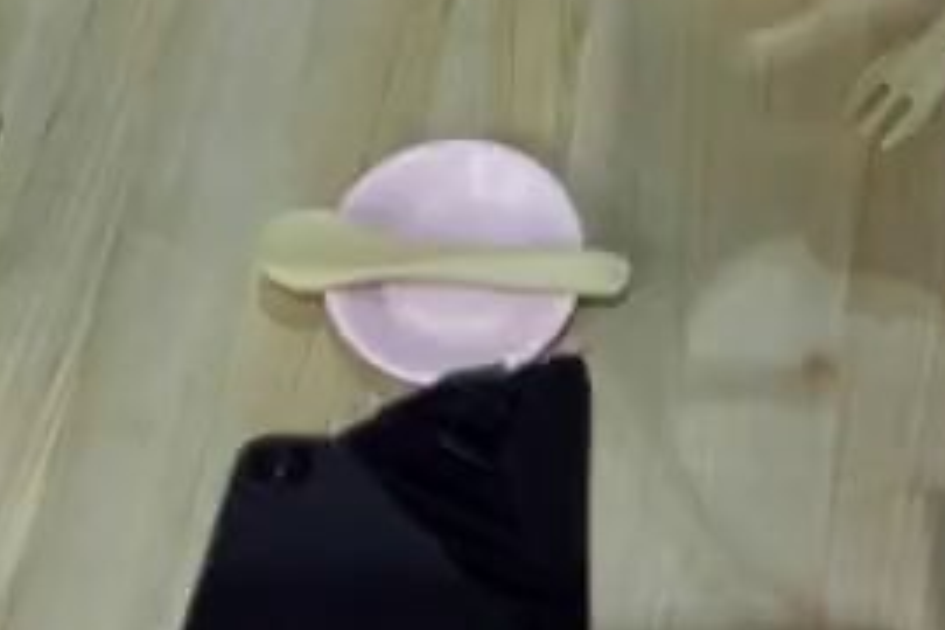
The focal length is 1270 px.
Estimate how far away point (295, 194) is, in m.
0.405
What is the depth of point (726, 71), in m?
0.414
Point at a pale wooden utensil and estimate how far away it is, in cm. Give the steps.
Pixel: (446, 267)
Opposite edges: (257, 252), (624, 257)
Apparent size = √((624 − 257)² + (257 − 252)²) = 367 px
Physical size ≈ 10.9 cm
Depth = focal length × physical size / apparent size = 1270 × 10.9 / 367 = 37.7 cm
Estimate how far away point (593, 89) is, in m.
0.414
